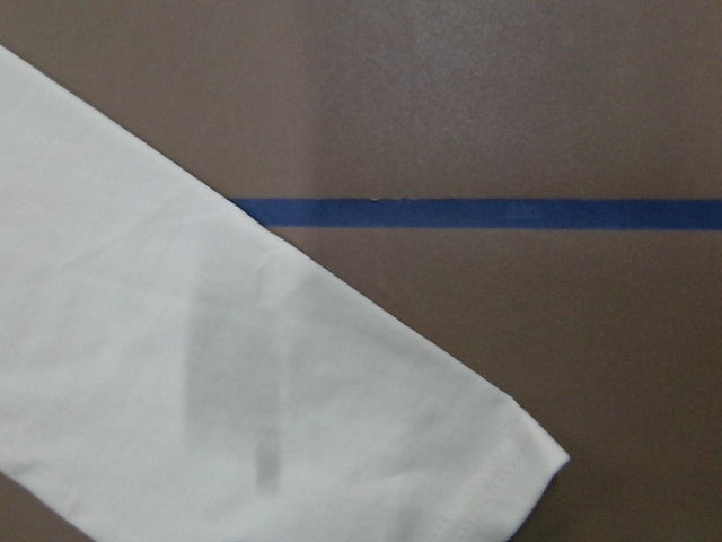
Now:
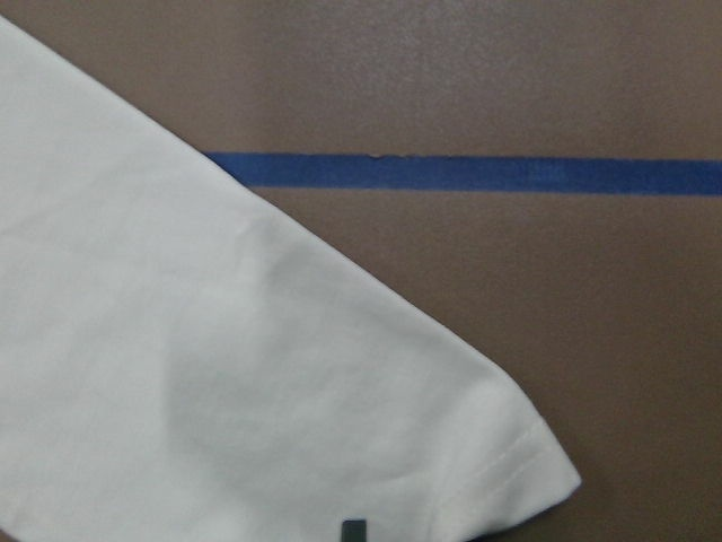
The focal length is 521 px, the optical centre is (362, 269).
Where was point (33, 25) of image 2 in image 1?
[90, 93]
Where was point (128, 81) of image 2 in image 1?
[167, 139]
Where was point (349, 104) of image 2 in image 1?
[351, 155]
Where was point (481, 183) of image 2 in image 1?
[465, 221]
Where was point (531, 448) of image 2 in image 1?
[509, 451]
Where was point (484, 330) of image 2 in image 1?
[469, 348]
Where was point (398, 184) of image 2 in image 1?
[394, 223]
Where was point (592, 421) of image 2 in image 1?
[565, 429]
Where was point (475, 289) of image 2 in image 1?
[461, 313]
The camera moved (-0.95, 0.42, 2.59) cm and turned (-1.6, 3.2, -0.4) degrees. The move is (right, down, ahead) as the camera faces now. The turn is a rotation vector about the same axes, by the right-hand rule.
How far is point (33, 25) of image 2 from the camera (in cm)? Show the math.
Match in image 1: (90, 93)
Lens distortion: small
Corrected for the turn = (90, 93) rotated by (1.6, -3.2, 0.4) degrees = (50, 69)
Disparity in y = 69 - 25 = 44 px
Pixels from centre = 69 - 269 = -200 px
Depth = (focal length * move down - pixels from centre * move ahead) / disparity = (521 * 0.42 - (-200) * 2.59) / 44 = (218.82 - (-518)) / 44 = 736.82 / 44 = 16.7 cm
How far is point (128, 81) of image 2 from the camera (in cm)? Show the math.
Match in image 1: (167, 139)
Lens distortion: small
Corrected for the turn = (167, 139) rotated by (1.6, -3.2, 0.4) degrees = (132, 119)
Disparity in y = 119 - 81 = 38 px
Pixels from centre = 119 - 269 = -150 px
Depth = (focal length * move down - pixels from centre * move ahead) / disparity = (521 * 0.42 - (-150) * 2.59) / 38 = (218.82 - (-388.5)) / 38 = 607.32 / 38 = 16.0 cm
